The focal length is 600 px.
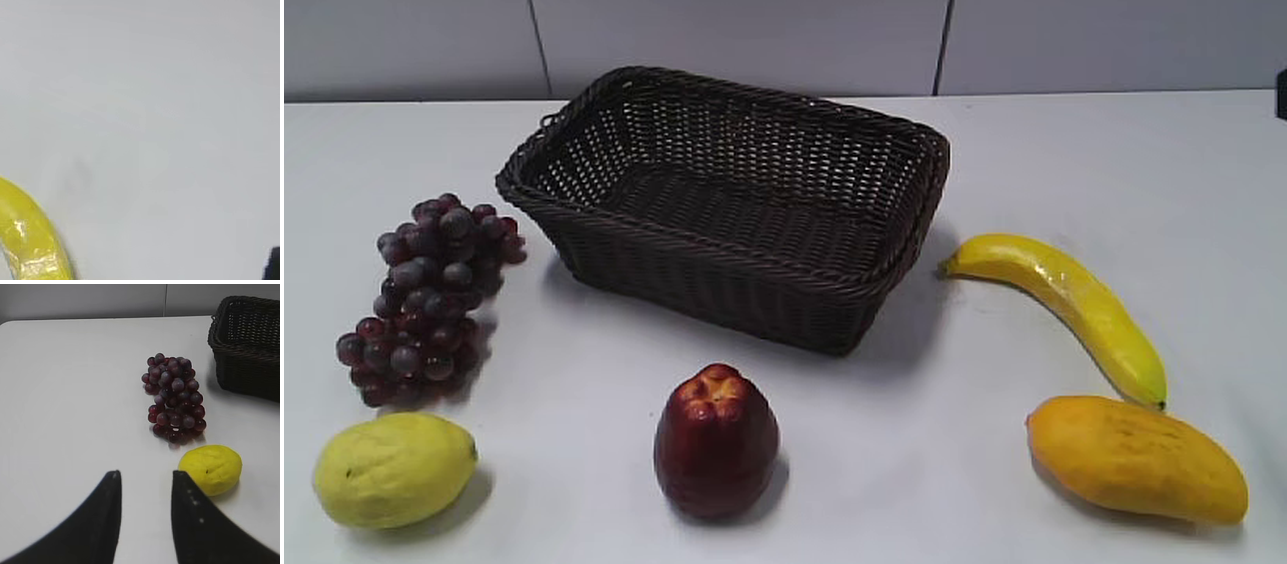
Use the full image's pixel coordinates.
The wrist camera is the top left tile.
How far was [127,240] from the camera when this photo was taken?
0.363 m

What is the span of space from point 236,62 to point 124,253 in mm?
171

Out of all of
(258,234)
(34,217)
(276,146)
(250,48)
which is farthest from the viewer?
(250,48)

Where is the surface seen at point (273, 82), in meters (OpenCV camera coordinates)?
(0.095, -0.041, 0.437)

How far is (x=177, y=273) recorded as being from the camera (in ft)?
1.164

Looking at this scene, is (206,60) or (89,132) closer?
(89,132)

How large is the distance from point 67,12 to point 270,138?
179 millimetres

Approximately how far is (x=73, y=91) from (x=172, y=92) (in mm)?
69

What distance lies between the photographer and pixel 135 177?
15.25 inches

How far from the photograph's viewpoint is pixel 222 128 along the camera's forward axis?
413mm

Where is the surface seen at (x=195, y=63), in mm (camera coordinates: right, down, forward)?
(40, -55, 441)

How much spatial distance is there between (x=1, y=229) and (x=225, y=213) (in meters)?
0.140

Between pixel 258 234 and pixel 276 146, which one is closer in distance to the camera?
pixel 258 234

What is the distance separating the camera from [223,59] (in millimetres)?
445

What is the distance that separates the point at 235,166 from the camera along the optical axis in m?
0.398

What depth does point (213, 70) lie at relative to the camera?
1.442ft

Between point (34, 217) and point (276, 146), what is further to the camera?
point (276, 146)

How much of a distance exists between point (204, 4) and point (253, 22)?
1.57 inches

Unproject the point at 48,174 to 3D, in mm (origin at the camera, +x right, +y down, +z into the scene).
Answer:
(-59, 22, 383)

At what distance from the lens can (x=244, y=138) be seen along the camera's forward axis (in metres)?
0.410

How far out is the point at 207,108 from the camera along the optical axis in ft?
1.380

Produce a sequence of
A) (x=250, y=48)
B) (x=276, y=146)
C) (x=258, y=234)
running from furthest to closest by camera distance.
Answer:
(x=250, y=48)
(x=276, y=146)
(x=258, y=234)

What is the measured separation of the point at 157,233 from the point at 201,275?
37 millimetres
